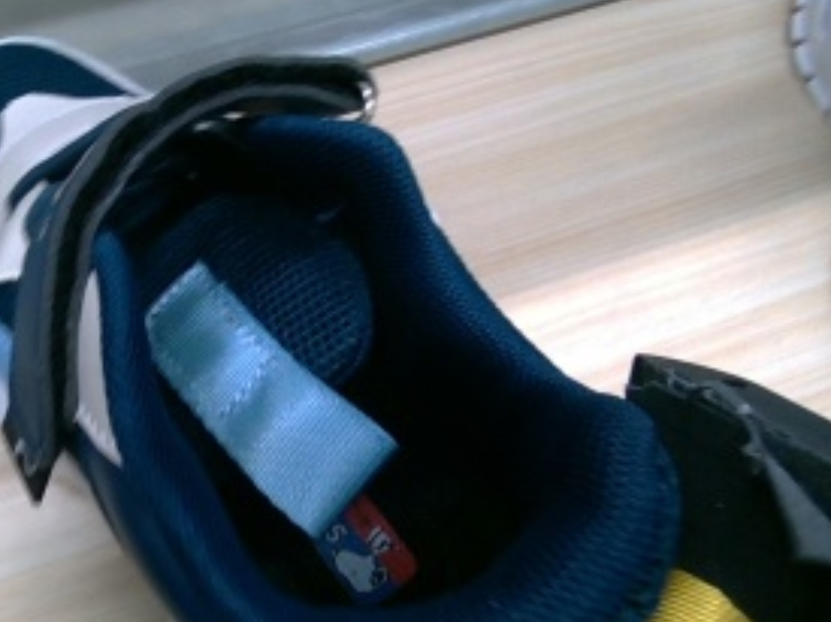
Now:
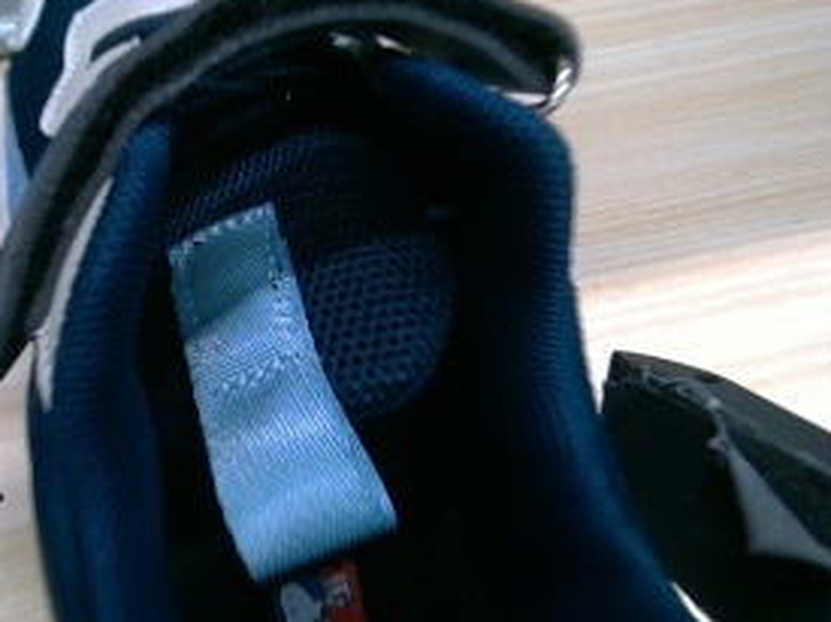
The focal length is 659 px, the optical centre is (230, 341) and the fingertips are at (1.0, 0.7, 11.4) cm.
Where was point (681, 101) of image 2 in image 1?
[510, 157]
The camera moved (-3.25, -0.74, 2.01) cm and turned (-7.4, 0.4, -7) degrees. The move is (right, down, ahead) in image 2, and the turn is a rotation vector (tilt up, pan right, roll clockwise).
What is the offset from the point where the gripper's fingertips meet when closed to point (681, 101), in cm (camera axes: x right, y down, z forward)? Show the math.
Match in image 1: (510, 157)
Lens distortion: small
Without the rotation = (510, 157) rotated by (7.4, -0.4, 7) degrees = (543, 100)
Parallax in x = 543 - 681 = -138 px
Pixels from centre = 543 - 230 = 313 px
Depth = (focal length * move right - pixels from centre * move ahead) / parallax = (659 * (-3.25) - 313 * 2.01) / (-138) = (-2141.75 - 629.13) / (-138) = -2770.88 / (-138) = 20.1 cm
Right of the camera ≈ 13.9 cm
Down from the camera ≈ -7.4 cm
From the fingertips = (right, down, depth) - fingertips = (13.9, -7.4, 20.1) - (1.0, 0.7, 11.4) = (12.9, -8.1, 8.7) cm
Between the fingers? no
